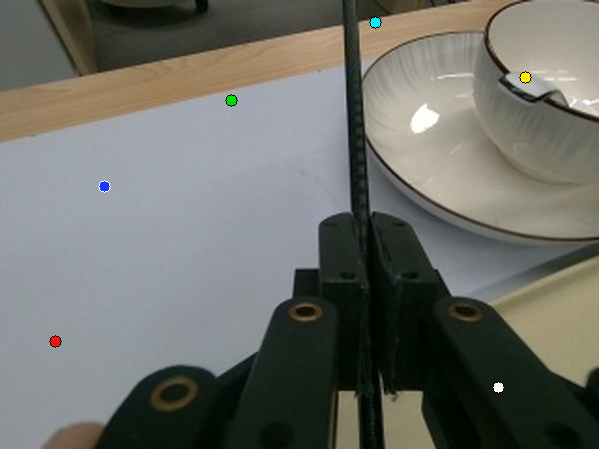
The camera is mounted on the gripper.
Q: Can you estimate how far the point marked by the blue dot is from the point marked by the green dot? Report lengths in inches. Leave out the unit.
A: 4.1
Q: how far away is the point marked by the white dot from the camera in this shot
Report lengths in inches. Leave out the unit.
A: 2.0
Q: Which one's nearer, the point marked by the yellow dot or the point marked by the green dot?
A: point marked by the yellow dot
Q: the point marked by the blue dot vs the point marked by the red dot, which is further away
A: point marked by the blue dot
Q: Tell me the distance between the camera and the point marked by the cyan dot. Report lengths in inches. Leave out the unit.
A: 15.4
